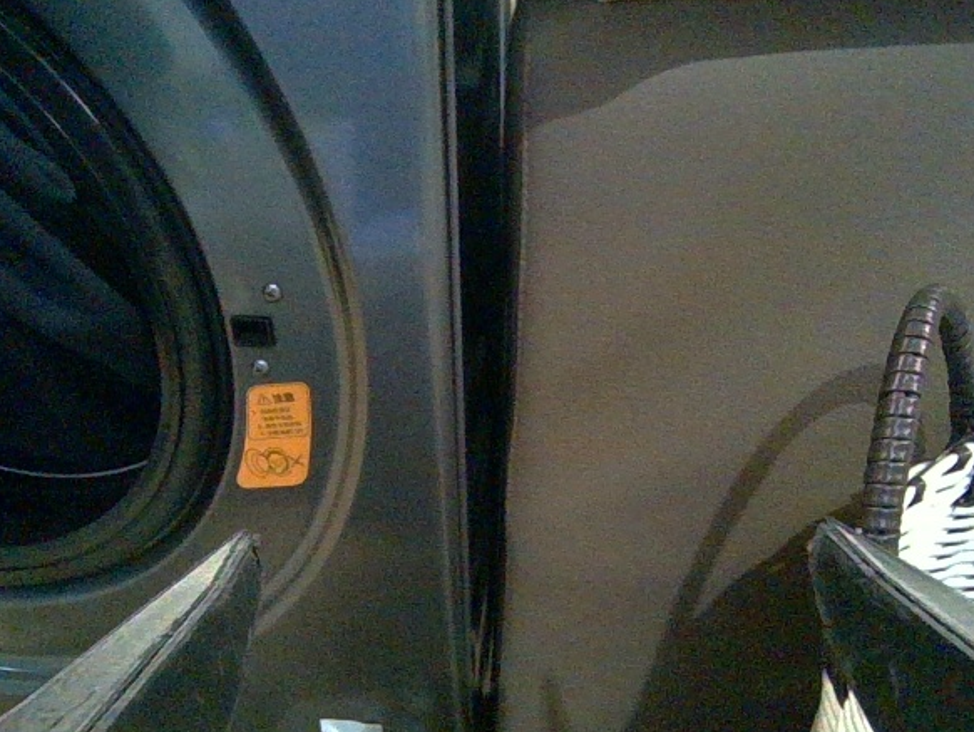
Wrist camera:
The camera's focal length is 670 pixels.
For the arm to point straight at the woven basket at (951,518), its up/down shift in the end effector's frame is 11.7 cm down.
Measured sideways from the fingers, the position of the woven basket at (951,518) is 19.7 cm to the right.
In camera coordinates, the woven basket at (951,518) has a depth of 28.0 cm.
